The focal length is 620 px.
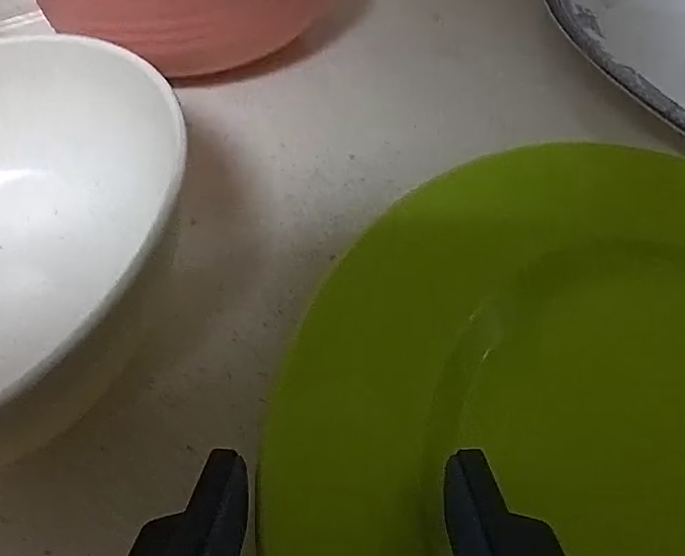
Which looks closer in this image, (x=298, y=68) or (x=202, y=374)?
(x=202, y=374)

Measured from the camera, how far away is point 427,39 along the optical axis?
0.256 meters

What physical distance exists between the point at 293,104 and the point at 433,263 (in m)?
0.100

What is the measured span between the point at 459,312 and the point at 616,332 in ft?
0.152

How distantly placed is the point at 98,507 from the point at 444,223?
0.110 m

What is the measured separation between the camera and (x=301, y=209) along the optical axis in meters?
0.188

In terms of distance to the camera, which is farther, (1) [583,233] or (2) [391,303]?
(1) [583,233]

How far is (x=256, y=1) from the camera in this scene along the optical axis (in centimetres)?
18.4

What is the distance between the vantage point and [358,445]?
12.1 cm

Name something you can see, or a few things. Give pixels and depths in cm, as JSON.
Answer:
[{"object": "green plate", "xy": [616, 431], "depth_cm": 13.8}, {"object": "speckled pale counter", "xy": [353, 77], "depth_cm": 23.4}]

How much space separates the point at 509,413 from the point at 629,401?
0.111 feet

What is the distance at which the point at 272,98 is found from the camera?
223 millimetres

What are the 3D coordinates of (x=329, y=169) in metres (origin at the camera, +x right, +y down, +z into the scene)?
(-0.004, -0.035, 0.200)

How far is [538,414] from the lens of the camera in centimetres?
13.9

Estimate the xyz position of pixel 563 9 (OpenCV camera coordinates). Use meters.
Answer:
(0.102, -0.126, 0.259)

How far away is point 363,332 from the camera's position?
0.137 meters

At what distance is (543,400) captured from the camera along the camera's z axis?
0.465ft

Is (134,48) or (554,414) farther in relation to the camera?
(134,48)
